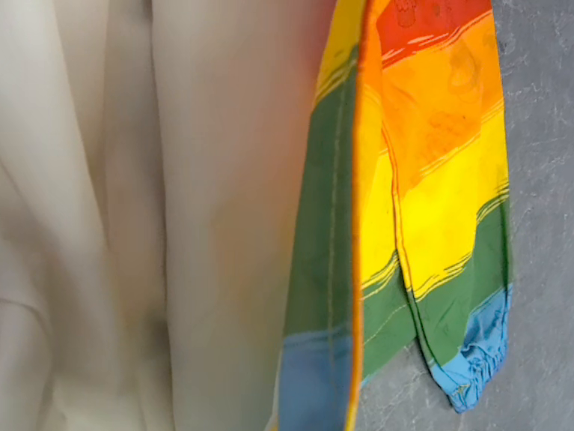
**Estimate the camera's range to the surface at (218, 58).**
0.148 m

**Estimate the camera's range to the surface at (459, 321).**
0.322 m

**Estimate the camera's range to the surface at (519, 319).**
0.428 m

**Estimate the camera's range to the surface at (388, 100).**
0.261 m

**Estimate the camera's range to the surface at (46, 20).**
0.105 m

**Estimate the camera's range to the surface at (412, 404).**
0.300 m

